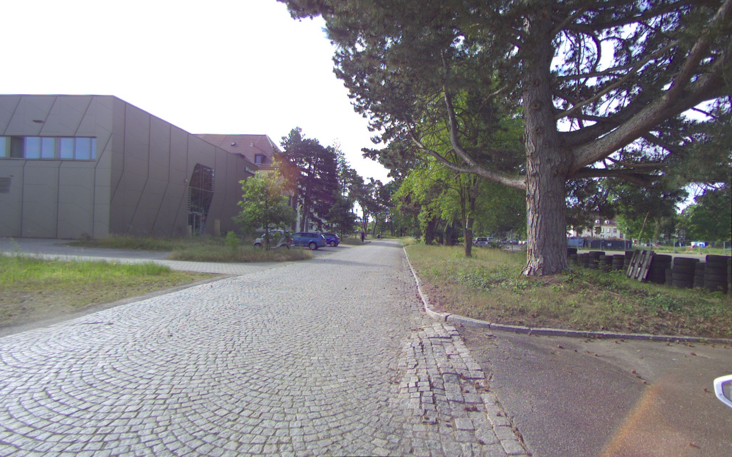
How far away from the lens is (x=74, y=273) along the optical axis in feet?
34.1

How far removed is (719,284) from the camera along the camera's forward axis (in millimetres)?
10931

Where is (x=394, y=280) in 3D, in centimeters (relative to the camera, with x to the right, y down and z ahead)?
(80, 151, 1206)

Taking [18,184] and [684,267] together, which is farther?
[18,184]

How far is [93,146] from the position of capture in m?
26.3

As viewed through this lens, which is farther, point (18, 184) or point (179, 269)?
point (18, 184)

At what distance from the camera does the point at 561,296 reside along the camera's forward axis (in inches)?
286

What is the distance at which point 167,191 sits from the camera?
1313 inches

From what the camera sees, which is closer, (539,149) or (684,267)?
(539,149)

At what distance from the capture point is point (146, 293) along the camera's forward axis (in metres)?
8.16

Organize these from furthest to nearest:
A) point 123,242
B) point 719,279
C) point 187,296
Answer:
point 123,242, point 719,279, point 187,296

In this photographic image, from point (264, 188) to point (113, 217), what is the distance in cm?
1333

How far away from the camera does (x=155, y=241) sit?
2183cm

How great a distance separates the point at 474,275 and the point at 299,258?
10.5 m

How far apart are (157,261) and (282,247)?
33.1ft

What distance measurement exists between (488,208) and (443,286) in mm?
15612

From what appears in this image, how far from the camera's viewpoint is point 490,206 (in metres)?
23.8

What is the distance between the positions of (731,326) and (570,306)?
224cm

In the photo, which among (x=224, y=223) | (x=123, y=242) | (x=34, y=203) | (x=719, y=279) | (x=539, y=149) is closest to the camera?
(x=539, y=149)

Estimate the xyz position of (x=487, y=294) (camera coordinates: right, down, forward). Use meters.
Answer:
(2.35, 1.20, 7.42)

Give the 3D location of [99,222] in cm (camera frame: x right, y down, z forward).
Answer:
(-1896, -58, 2644)

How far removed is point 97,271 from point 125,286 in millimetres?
2561

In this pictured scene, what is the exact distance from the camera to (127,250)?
1892 cm
